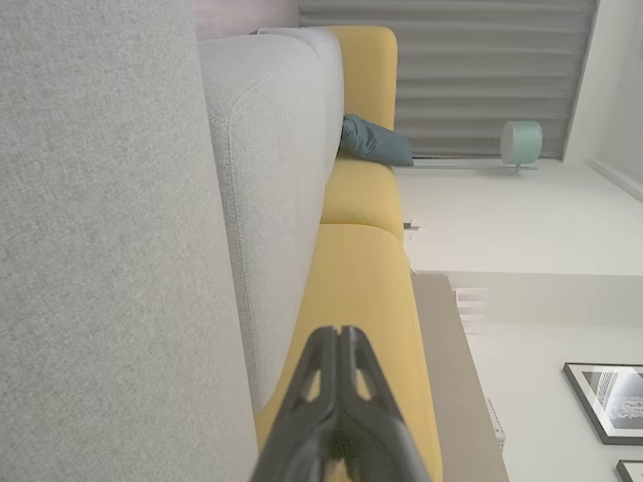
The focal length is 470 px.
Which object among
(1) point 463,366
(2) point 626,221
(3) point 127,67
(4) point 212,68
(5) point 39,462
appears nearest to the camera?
(5) point 39,462

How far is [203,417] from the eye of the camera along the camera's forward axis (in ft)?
1.118

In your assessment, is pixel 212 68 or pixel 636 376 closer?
pixel 212 68

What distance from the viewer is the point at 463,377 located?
4.739ft

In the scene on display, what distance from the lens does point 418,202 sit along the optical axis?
9.660 ft

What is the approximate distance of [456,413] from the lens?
1.288 metres

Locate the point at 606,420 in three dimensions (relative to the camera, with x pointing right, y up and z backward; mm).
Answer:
(1030, -645, -1560)

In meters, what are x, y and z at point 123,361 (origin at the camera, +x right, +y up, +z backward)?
(-0.102, -0.062, -0.235)

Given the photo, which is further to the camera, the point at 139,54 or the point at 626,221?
the point at 626,221

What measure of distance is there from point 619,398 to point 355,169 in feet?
5.103

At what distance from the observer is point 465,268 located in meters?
2.146

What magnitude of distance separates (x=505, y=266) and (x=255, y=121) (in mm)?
1775

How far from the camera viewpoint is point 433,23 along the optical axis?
3551 mm

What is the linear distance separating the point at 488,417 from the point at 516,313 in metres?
1.020

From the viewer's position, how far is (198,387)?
1.087ft

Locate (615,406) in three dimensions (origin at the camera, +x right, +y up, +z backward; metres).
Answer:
(1.102, -0.614, -1.620)

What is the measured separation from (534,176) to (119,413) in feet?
11.970

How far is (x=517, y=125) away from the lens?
3.486 m

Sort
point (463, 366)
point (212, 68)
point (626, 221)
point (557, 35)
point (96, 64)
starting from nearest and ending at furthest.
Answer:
point (96, 64) < point (212, 68) < point (463, 366) < point (626, 221) < point (557, 35)

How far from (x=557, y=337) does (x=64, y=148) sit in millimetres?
2272

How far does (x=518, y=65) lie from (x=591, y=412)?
2813 millimetres

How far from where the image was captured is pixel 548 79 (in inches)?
141.86
